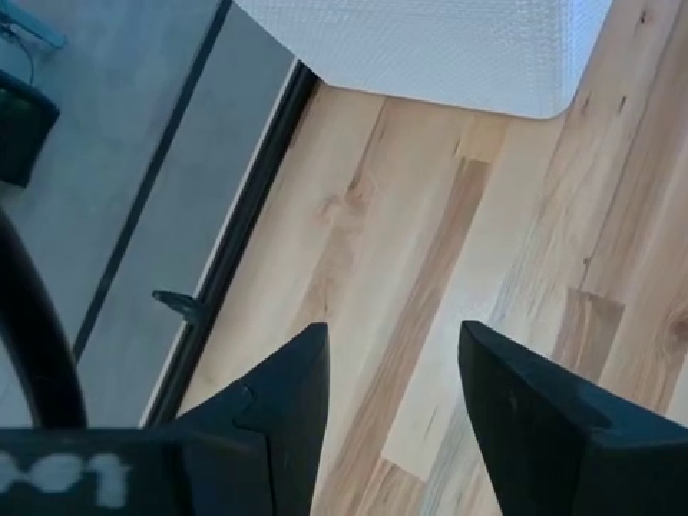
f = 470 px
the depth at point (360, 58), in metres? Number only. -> 0.41
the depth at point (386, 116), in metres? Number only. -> 0.47
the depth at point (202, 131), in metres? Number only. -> 1.89
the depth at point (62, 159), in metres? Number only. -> 2.30
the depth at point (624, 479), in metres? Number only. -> 0.05
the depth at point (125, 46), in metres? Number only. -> 2.31
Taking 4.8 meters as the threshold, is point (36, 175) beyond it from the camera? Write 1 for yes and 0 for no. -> 0
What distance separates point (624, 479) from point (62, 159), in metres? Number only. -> 2.71
